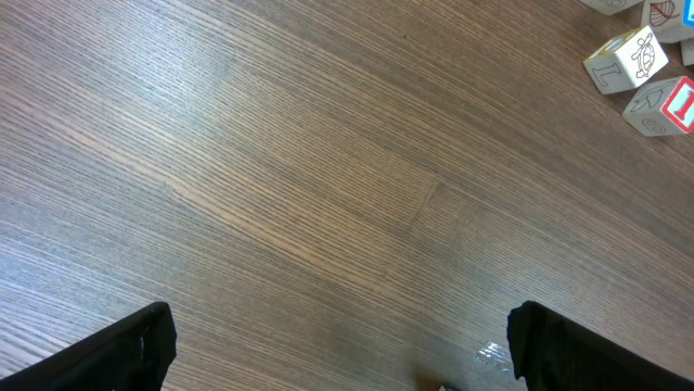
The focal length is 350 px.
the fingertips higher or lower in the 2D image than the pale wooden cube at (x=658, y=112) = lower
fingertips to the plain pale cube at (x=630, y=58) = 269 mm
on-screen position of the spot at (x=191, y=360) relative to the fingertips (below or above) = below
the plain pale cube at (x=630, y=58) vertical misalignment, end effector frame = up: 53 mm
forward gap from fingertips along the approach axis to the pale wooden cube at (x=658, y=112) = 177 mm
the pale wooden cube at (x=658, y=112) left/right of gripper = right
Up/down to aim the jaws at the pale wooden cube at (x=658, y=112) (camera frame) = up
